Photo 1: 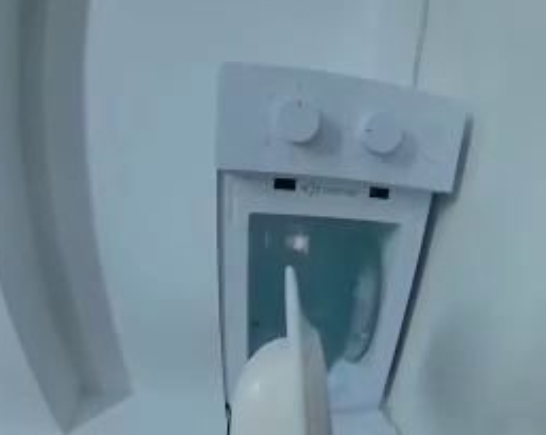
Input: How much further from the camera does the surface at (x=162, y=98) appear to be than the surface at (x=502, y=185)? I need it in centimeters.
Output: approx. 36.2 centimetres
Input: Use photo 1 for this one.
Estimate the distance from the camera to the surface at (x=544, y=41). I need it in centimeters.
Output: approx. 21.2 centimetres
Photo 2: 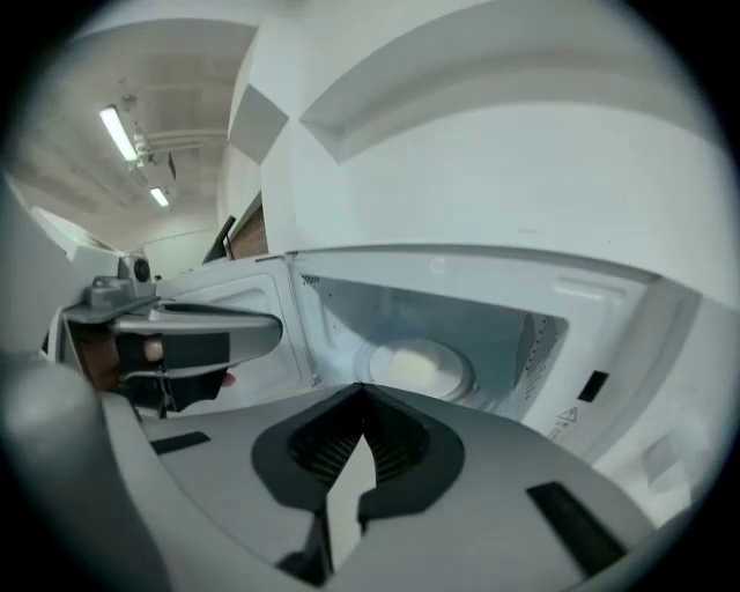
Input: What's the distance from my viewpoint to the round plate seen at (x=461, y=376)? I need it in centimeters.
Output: approx. 22.5 centimetres
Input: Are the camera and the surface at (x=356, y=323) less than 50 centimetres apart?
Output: yes
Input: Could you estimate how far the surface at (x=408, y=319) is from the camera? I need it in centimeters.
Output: approx. 42.2 centimetres
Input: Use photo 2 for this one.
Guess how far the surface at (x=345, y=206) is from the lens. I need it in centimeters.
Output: approx. 59.8 centimetres
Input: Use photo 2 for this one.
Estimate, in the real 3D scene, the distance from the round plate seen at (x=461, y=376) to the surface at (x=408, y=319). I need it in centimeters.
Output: approx. 20.9 centimetres
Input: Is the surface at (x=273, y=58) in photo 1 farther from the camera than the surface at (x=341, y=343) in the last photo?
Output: yes
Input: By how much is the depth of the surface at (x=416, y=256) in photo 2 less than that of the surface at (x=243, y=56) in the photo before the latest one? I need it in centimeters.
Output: 49.8 centimetres
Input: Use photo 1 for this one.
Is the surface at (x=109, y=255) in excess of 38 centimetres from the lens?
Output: yes
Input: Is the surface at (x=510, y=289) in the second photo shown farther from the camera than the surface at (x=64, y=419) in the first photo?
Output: no
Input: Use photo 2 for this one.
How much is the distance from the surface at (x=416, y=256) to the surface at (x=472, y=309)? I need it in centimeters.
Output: approx. 28.5 centimetres
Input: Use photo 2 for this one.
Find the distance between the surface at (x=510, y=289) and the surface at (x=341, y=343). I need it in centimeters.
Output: approx. 29.8 centimetres
